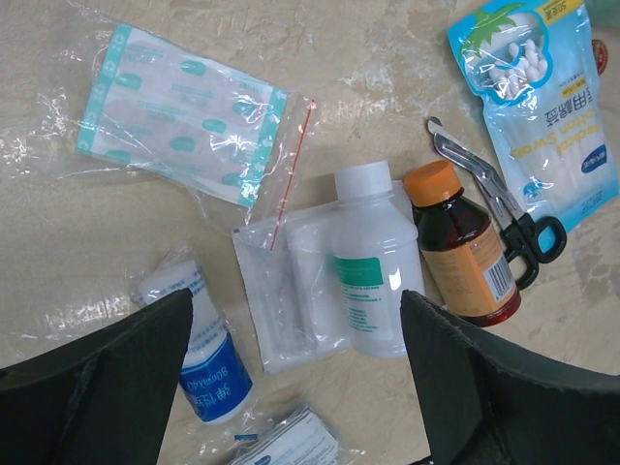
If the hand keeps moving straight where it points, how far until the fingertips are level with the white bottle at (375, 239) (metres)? To be level with the white bottle at (375, 239), the gripper must still advance 0.04 m.
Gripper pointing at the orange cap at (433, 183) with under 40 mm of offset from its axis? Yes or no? no
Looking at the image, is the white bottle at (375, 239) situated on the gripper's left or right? With the gripper as reference, the white bottle at (375, 239) sits to the right.
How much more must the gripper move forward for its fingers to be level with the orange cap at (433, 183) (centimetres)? Along where the gripper points, the separation between its tips and the orange cap at (433, 183) is 8 cm.
